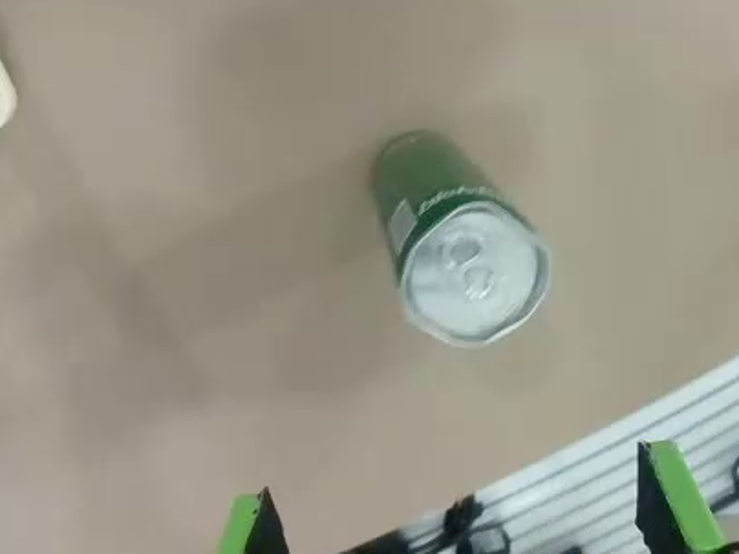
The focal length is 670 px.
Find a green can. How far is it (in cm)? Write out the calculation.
Position in the image: (469, 256)
Opposite edges: (399, 285), (498, 193)
Size in pixels = sqrt((498 - 399)**2 + (285 - 193)**2) = 135 px
Real size ~ 4.6 cm
Distance from the camera = focal length * real size / size in pixels = 670 * 4.6 / 135 = 22.8 cm
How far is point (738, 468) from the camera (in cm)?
66.5
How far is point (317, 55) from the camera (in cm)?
30.8
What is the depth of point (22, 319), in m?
0.328
